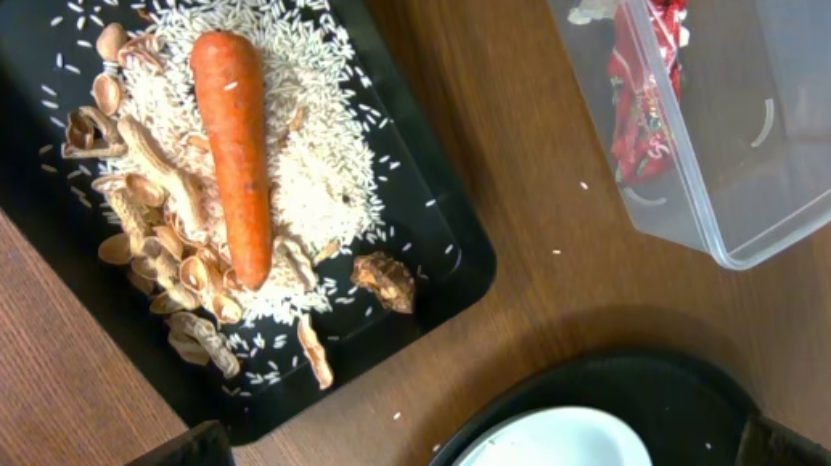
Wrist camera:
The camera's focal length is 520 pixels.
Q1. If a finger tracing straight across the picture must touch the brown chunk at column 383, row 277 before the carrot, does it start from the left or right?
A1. right

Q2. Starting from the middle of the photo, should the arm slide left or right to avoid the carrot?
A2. right

